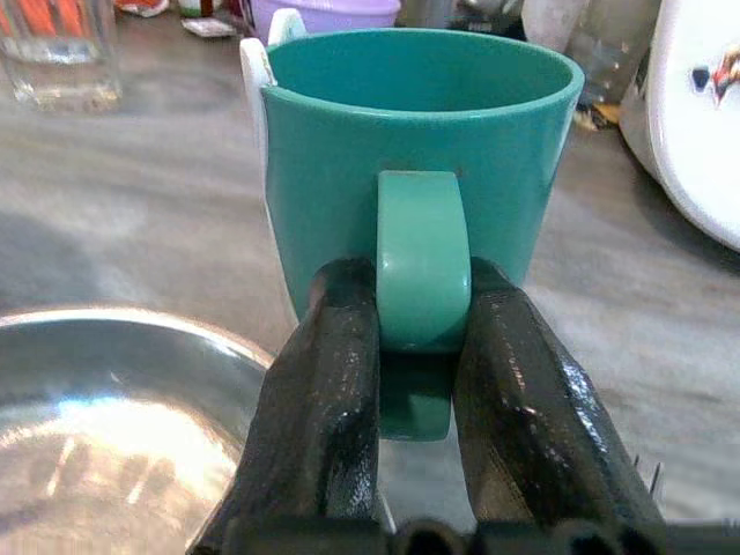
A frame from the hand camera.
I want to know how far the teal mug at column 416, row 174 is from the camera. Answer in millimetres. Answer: 88 mm.
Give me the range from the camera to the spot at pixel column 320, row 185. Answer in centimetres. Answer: Approximately 9.9 cm.
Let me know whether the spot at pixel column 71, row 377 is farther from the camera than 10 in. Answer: no
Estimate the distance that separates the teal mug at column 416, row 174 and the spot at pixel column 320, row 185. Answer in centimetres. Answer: About 2.2 cm apart.
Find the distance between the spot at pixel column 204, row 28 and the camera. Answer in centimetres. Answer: Around 44.7 cm.
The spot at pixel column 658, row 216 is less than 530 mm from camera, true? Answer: yes
